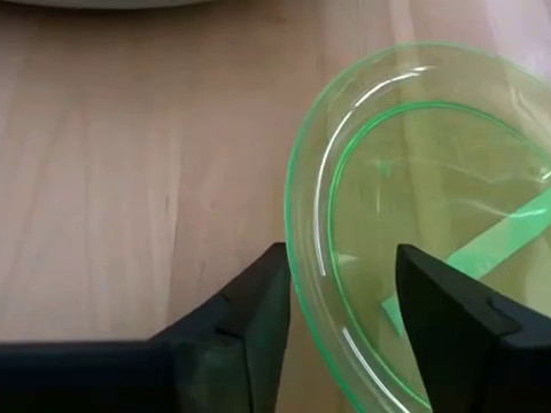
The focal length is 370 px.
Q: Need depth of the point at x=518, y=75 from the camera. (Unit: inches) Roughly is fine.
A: Maybe 7 inches.
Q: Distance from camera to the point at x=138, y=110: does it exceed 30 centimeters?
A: No.
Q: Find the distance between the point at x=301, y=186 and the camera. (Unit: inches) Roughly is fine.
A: Maybe 5 inches.
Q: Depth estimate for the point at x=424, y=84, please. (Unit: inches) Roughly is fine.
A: 6 inches, roughly.
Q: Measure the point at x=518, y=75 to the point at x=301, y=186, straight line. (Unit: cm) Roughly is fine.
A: I get 12 centimeters.
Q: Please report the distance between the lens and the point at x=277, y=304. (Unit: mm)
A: Roughly 87 millimeters.
